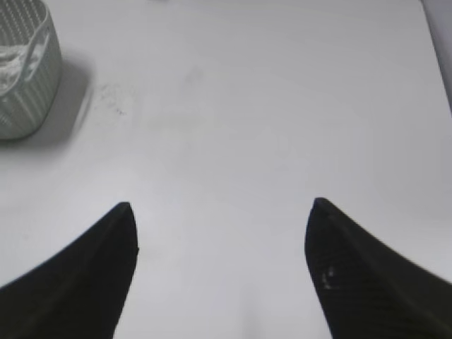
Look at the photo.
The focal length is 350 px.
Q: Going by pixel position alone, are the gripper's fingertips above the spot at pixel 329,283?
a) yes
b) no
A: a) yes
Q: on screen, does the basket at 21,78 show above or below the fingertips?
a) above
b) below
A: a) above
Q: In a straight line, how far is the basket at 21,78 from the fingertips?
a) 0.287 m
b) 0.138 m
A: a) 0.287 m
